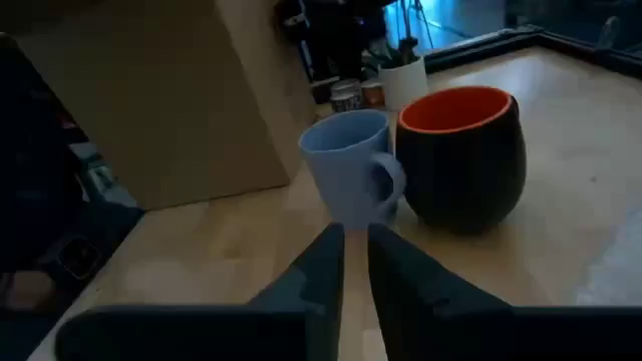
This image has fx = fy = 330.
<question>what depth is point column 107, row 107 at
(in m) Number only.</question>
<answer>0.407</answer>
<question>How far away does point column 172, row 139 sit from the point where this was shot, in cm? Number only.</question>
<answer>42.9</answer>
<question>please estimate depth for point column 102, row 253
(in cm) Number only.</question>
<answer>43.5</answer>
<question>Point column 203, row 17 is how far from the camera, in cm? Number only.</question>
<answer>33.9</answer>
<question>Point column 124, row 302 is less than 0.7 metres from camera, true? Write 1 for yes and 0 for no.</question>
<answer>1</answer>
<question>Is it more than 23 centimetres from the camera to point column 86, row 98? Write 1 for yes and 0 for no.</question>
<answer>1</answer>
